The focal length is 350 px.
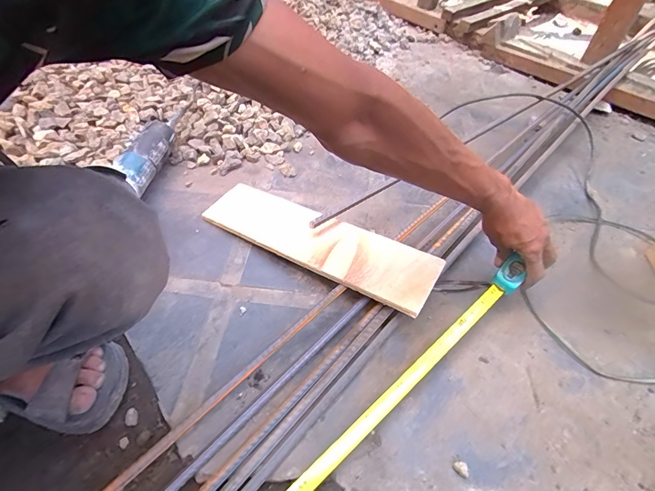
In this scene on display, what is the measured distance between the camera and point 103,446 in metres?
0.416

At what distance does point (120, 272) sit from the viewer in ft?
0.743

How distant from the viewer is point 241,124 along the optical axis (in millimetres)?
795

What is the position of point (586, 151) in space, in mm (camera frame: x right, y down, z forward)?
(573, -207, 778)

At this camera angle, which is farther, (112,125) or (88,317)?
(112,125)

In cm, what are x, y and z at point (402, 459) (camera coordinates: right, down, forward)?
(8.7, 24.7, 40.4)

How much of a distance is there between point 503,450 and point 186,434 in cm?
37.6

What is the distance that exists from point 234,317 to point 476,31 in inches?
45.54

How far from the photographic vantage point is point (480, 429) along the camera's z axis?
429 mm

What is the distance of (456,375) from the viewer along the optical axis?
470mm

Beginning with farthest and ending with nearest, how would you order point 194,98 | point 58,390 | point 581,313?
1. point 194,98
2. point 581,313
3. point 58,390

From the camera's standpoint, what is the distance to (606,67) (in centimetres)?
88.9

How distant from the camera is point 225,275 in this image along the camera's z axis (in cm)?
55.8

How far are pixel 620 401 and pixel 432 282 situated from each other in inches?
10.91

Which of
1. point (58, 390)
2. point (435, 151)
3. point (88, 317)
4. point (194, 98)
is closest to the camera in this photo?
point (88, 317)

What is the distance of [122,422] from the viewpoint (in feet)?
1.416

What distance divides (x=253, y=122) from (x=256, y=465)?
66.8 cm

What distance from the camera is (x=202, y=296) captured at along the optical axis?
0.531m

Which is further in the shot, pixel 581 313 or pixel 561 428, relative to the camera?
pixel 581 313

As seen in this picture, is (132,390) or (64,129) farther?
(64,129)

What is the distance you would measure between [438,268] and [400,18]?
3.805ft

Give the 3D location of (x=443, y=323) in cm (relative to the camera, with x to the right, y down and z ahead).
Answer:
(17.2, 11.6, 52.3)

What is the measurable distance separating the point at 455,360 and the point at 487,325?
7.7 centimetres
